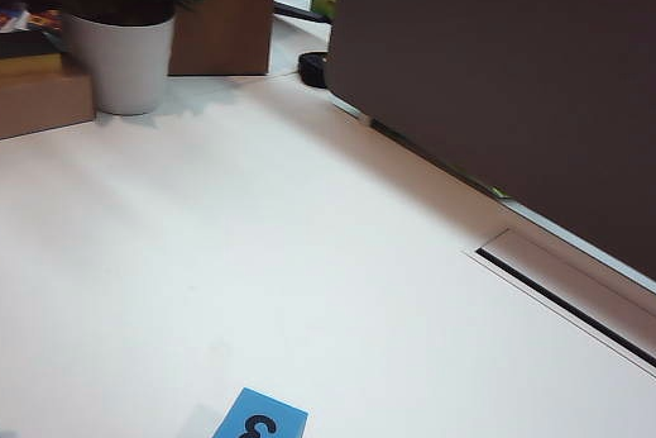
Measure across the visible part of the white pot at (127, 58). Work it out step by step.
Real size ≈ 12.8 cm
Edges: (114, 113), (118, 25)
Size in the image = √((118 − 114)² + (113 − 25)²) = 88 px
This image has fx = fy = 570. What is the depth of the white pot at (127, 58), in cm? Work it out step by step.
Depth = focal length × real size / size in the image = 570 × 12.8 / 88 = 82.9 cm
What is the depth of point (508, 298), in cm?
69.2
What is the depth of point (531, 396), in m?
0.581
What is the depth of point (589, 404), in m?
0.588
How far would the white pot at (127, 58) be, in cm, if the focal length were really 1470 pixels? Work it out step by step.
Depth = focal length × real size / size in the image = 1470 × 12.8 / 88 = 213.8 cm
